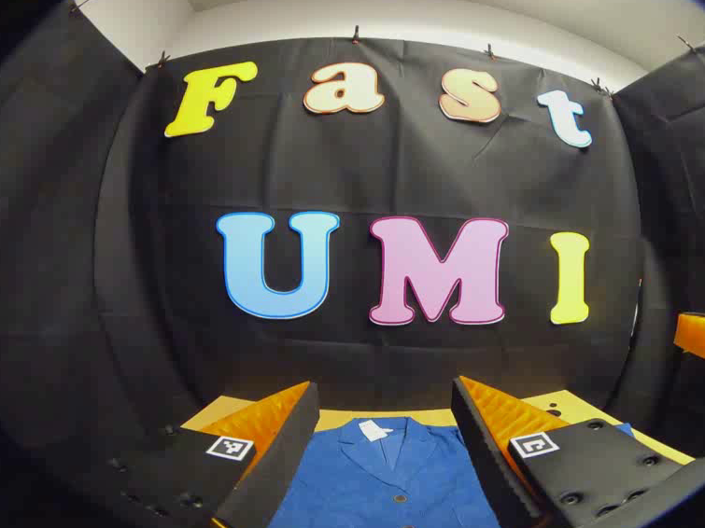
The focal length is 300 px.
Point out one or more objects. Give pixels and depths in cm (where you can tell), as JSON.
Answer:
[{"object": "wooden table", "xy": [566, 403], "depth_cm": 64.5}, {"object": "blue button-front garment", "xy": [383, 491]}]

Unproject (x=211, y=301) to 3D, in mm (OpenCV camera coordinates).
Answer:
(-422, 127, 815)

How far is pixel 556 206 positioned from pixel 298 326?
2.822 ft

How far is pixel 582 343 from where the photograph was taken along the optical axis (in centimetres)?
72.8

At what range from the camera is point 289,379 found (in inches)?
31.69

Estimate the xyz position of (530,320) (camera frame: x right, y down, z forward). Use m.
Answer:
(0.513, 0.191, 0.742)

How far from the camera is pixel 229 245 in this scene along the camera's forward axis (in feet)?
2.64

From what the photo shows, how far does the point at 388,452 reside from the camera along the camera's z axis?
541mm

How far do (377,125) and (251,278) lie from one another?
23.91 inches

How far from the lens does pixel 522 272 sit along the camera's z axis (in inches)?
29.22

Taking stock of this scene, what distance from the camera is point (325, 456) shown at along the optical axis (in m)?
0.53

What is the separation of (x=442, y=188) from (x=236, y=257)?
0.61 metres

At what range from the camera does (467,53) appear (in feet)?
2.46

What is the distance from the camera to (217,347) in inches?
32.24

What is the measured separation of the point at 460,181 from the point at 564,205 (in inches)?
13.95
